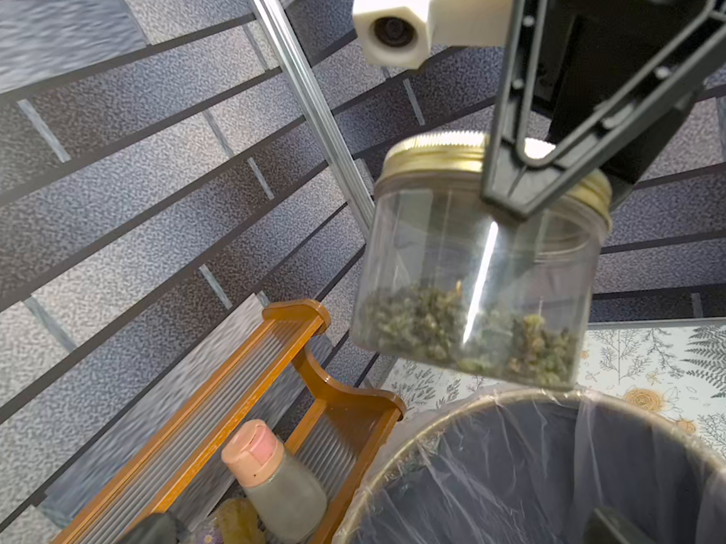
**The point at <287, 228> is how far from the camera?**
That's 748 millimeters.

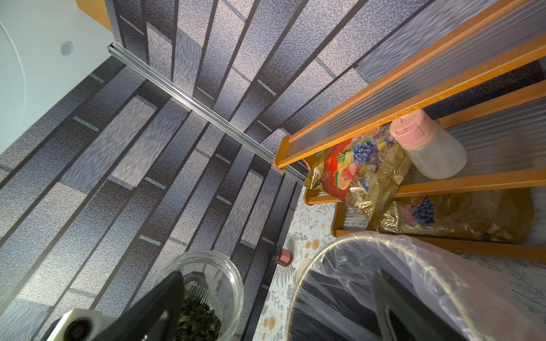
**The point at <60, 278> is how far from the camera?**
That's 545 millimeters.

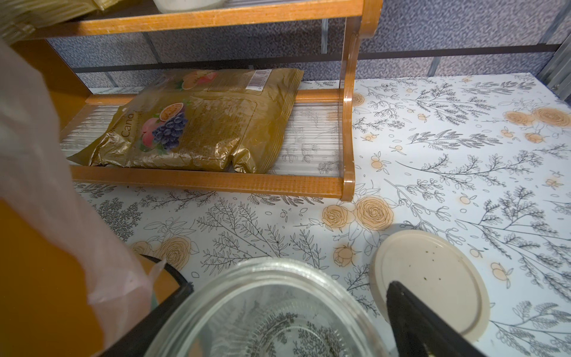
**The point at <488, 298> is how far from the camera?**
That's 146 millimeters.

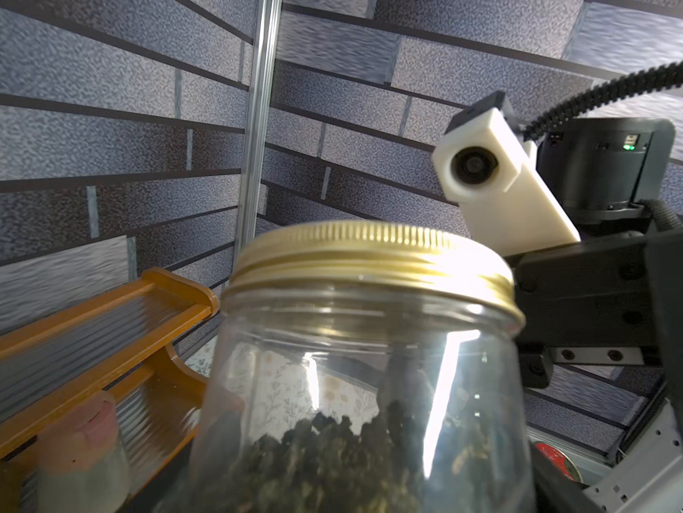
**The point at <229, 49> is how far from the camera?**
That's 564 millimeters.

